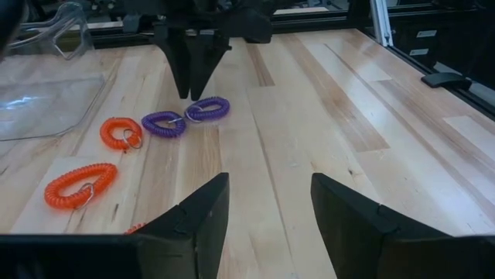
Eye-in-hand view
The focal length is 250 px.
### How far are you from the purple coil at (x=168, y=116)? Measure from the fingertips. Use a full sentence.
The gap between the jaw tips and the purple coil at (x=168, y=116) is about 23.6 cm.

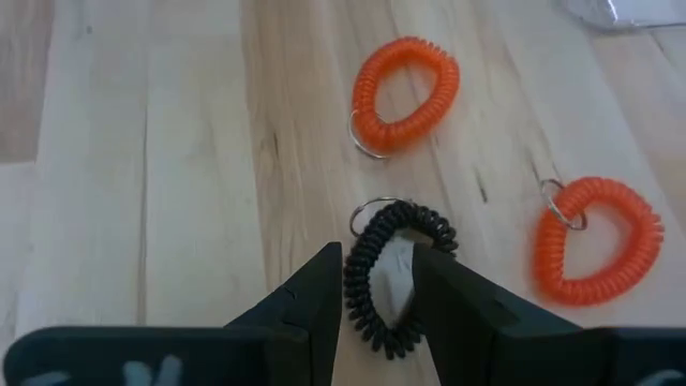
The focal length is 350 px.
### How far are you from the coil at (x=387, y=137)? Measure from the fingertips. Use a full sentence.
The gap between the jaw tips and the coil at (x=387, y=137) is about 5.5 cm.

